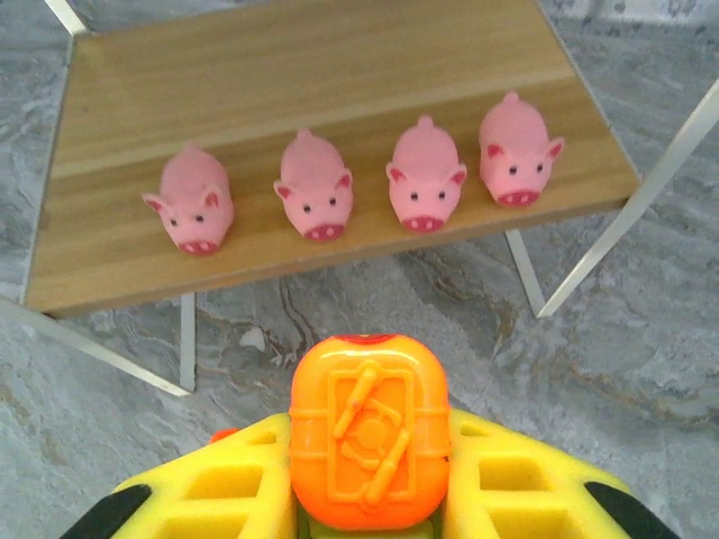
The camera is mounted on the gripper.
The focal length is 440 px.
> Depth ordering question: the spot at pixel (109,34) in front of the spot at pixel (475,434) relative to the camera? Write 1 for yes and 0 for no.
0
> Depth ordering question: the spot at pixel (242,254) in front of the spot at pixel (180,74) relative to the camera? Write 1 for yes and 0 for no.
1
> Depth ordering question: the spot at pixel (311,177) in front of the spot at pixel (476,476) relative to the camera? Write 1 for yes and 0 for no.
0
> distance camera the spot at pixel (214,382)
13.4 inches
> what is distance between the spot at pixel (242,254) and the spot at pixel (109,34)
7.9 inches
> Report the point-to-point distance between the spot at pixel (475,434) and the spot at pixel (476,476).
0.6 inches
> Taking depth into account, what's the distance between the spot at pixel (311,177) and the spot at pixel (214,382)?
8.7 inches
